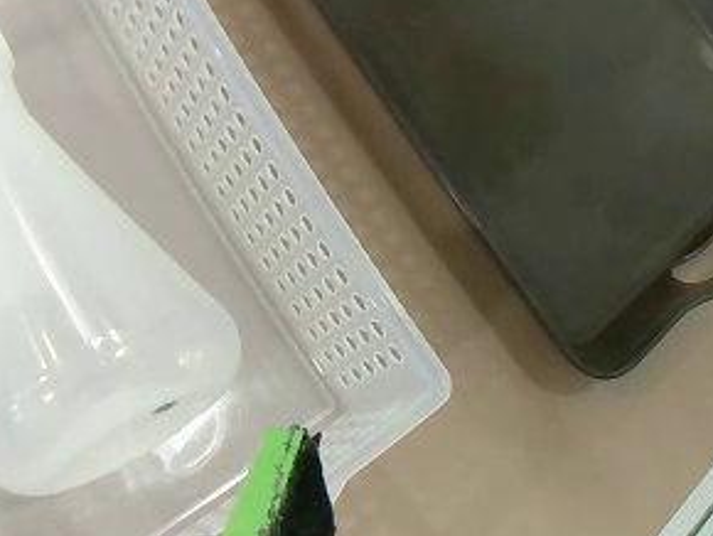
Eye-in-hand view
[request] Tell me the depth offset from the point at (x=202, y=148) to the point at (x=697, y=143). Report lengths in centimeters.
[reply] 13.8 cm
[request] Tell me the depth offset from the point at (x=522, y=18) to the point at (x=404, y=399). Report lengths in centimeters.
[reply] -15.2 cm
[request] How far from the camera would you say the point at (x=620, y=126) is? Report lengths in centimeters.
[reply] 49.1 cm
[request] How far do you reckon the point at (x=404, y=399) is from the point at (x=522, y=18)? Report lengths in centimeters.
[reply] 25.5 cm
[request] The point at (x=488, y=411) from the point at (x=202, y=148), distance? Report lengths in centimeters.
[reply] 17.8 cm
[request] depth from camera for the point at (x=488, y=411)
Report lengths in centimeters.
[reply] 41.6 cm
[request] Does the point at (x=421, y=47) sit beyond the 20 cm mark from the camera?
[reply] yes
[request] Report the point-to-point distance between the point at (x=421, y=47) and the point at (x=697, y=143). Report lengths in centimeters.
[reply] 18.8 cm
